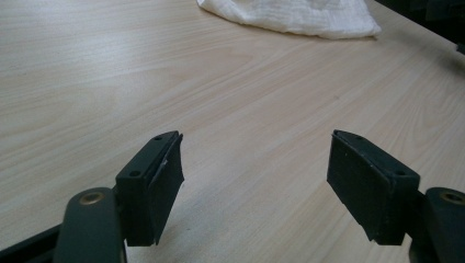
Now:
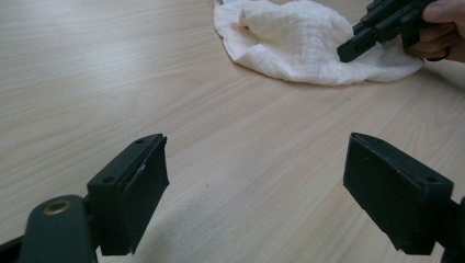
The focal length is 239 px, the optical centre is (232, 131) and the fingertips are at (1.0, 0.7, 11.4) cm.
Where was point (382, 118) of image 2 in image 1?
[370, 118]
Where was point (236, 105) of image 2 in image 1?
[220, 102]
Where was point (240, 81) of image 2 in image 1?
[225, 77]
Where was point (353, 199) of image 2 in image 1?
[335, 194]
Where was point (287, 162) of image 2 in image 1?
[270, 162]
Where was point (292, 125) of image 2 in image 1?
[277, 123]
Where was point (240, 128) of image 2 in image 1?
[223, 126]
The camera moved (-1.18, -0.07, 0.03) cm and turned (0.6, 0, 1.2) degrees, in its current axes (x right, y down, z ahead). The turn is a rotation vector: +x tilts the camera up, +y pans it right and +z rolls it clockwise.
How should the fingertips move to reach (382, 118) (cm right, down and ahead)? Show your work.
Match in image 1: (370, 118)
Lens distortion: small
Without the rotation = (370, 118) rotated by (-0.6, 0, -1.2) degrees = (370, 118)
Disparity in x = 370 - 382 = -12 px
Pixels from centre = 370 - 232 = 138 px
Depth = (focal length * move right - pixels from centre * move ahead) / disparity = (239 * (-1.18) - 138 * 0.03) / (-12) = (-282.02 - 4.14) / (-12) = -286.16 / (-12) = 23.8 cm
Right of the camera = (x - centre x) * depth / focal length = (382 - 232) * 23.8 / 239 = 14.9 cm
Down from the camera = (y - centre y) * depth / focal length = (118 - 131) * 23.8 / 239 = -1.3 cm
Offset = (right, down, depth) - fingertips = (14.9, -1.3, 23.8) - (1.0, 0.7, 11.4) = (13.9, -2.0, 12.4) cm
Between the fingers? no
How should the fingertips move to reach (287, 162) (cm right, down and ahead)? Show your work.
Match in image 1: (270, 162)
Lens distortion: small
Without the rotation = (270, 162) rotated by (-0.6, 0, -1.2) degrees = (271, 164)
Disparity in x = 271 - 287 = -16 px
Pixels from centre = 271 - 232 = 39 px
Depth = (focal length * move right - pixels from centre * move ahead) / disparity = (239 * (-1.18) - 39 * 0.03) / (-16) = (-282.02 - 1.17) / (-16) = -283.19 / (-16) = 17.7 cm
Right of the camera = (x - centre x) * depth / focal length = (287 - 232) * 17.7 / 239 = 4.1 cm
Down from the camera = (y - centre y) * depth / focal length = (162 - 131) * 17.7 / 239 = 2.3 cm
Offset = (right, down, depth) - fingertips = (4.1, 2.3, 17.7) - (1.0, 0.7, 11.4) = (3.1, 1.6, 6.3) cm
Between the fingers? no
